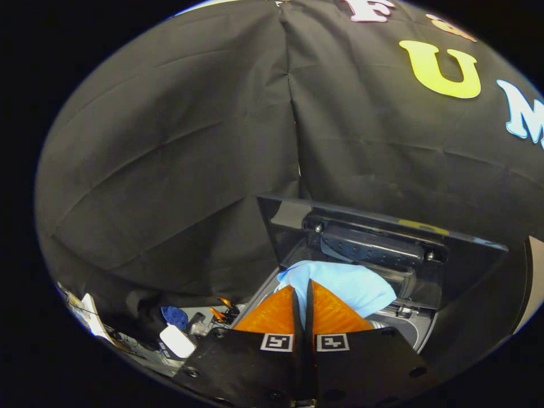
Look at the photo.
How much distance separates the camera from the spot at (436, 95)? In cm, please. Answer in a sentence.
Looking through the camera, the spot at (436, 95) is about 32.5 cm away.
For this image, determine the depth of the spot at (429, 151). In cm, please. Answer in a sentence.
The spot at (429, 151) lies at roughly 45.5 cm from the camera.
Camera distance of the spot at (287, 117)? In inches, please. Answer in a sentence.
The estimated depth of the spot at (287, 117) from the camera is 27.0 in.
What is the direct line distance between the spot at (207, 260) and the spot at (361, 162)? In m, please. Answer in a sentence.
The spot at (207, 260) and the spot at (361, 162) sit about 0.800 m from each other.
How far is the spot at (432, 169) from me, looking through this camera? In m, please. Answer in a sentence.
The range from the camera to the spot at (432, 169) is 0.472 m.
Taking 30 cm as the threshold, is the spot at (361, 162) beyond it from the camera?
yep
